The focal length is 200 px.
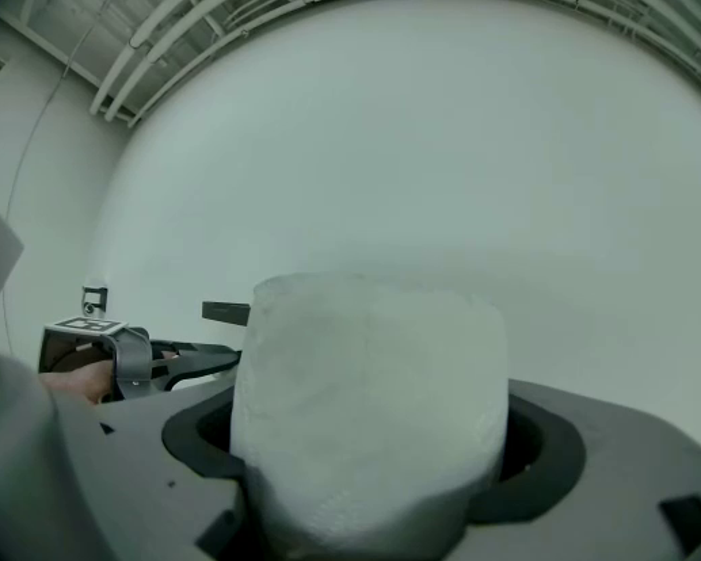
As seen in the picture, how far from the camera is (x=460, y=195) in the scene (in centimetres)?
22.7

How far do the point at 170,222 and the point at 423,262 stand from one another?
646 mm

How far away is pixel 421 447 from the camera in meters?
0.05

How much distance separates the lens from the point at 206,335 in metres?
0.35

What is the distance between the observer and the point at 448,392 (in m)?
0.06

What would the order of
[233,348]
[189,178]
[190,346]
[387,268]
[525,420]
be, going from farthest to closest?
[189,178] → [233,348] → [387,268] → [190,346] → [525,420]

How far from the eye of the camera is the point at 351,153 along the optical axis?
28.7 centimetres

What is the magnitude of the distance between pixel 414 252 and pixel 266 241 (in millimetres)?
231

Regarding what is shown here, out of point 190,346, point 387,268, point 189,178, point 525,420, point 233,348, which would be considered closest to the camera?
point 525,420

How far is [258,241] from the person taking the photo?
1.067ft

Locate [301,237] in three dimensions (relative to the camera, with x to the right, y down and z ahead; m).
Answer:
(-0.073, -0.063, 0.297)

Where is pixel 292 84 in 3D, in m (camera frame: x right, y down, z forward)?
(-0.153, -0.493, 0.386)

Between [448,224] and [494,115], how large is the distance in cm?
21.2

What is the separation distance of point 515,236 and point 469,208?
6.6 cm

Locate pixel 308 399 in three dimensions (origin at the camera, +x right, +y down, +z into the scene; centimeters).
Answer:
(-1.4, 3.9, 6.2)

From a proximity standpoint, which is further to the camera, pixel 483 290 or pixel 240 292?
pixel 240 292

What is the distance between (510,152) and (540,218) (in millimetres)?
105

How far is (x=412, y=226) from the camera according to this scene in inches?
9.59

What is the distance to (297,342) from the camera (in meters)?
0.07

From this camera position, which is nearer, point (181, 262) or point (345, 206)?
point (345, 206)

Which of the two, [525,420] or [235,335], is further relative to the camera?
[235,335]

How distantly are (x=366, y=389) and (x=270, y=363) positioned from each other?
34mm

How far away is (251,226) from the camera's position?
33.5cm
